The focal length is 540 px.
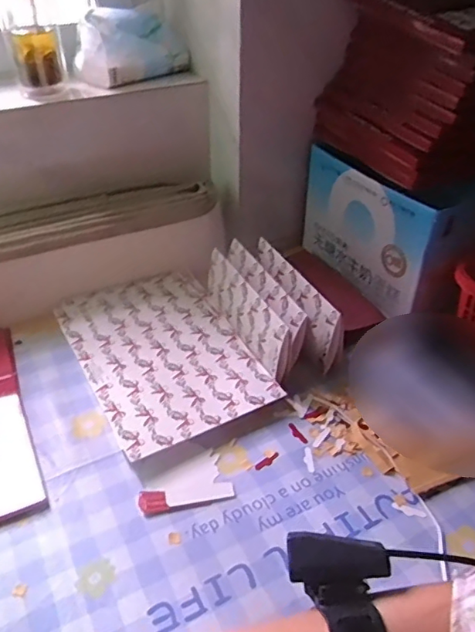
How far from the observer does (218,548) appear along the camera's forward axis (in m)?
0.455

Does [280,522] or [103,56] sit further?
[103,56]

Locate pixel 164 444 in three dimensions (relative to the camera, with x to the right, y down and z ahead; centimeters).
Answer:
(-6.9, 12.2, 51.5)

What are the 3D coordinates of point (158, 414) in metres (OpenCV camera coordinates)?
(-0.080, 0.099, 0.547)

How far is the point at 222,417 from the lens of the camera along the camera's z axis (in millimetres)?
544

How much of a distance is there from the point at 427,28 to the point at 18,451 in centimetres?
59.1

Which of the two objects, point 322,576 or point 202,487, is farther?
point 202,487

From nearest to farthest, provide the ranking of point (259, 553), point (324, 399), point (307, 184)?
point (259, 553), point (324, 399), point (307, 184)

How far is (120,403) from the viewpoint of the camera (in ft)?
1.827

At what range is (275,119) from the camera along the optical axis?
0.709m

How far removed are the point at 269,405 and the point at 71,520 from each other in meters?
0.220

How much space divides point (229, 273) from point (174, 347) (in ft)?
0.353

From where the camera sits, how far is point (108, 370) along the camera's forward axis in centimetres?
59.3

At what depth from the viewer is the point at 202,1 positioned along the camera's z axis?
67.6 cm

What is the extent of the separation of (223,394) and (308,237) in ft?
1.121

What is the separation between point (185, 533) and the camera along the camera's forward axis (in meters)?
0.464

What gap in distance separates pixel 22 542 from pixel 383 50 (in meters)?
0.633

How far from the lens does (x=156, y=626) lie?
0.408 meters

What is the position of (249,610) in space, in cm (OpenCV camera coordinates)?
(0.9, 22.7, 41.6)

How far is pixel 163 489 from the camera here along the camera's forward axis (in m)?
0.494

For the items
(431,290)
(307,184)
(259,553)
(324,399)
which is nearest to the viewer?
(259,553)

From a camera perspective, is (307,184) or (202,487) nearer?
(202,487)

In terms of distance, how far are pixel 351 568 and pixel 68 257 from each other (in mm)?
505
